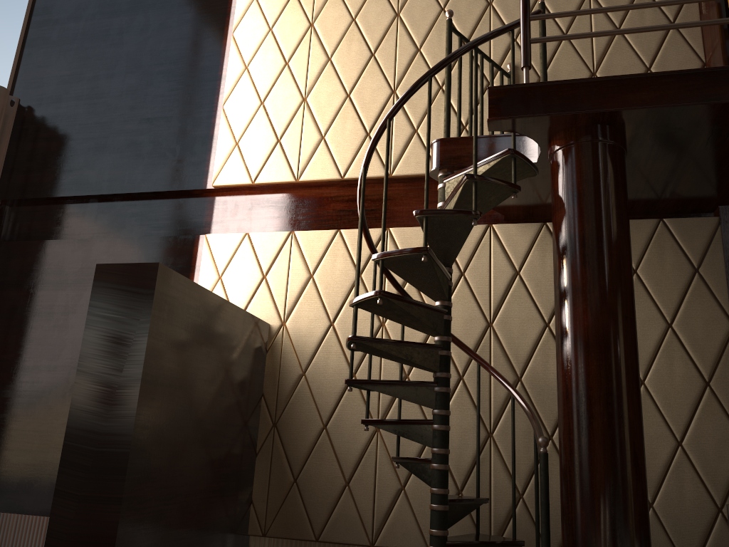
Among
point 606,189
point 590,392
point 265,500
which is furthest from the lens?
point 265,500

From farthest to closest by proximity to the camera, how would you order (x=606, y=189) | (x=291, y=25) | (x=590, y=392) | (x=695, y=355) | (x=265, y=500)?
(x=291, y=25) > (x=265, y=500) > (x=695, y=355) > (x=606, y=189) > (x=590, y=392)

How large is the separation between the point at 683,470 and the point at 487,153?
1.79 metres

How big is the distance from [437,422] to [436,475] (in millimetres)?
223

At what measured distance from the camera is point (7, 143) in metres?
4.74

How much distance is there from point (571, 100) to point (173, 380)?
2.06 metres

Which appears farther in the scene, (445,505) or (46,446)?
(46,446)

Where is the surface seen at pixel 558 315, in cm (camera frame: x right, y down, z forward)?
(78, 17, 255)

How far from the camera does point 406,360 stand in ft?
9.39

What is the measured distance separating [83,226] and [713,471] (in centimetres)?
411

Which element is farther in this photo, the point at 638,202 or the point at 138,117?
the point at 138,117

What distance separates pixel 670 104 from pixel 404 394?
164 centimetres

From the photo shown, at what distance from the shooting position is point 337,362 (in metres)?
3.60

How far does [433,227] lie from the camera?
2.76m

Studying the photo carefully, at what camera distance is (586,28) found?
384 centimetres

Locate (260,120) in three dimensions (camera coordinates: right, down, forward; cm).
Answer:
(-69, -103, 422)

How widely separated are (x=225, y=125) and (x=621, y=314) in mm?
2915

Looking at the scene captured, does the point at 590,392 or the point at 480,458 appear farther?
the point at 480,458

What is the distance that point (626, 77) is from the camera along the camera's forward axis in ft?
8.43

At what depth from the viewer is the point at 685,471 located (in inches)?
119

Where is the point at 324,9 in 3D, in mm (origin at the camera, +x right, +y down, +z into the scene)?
(-273, -1820, 4357)

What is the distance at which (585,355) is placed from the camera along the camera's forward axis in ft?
7.88

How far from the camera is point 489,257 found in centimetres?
357
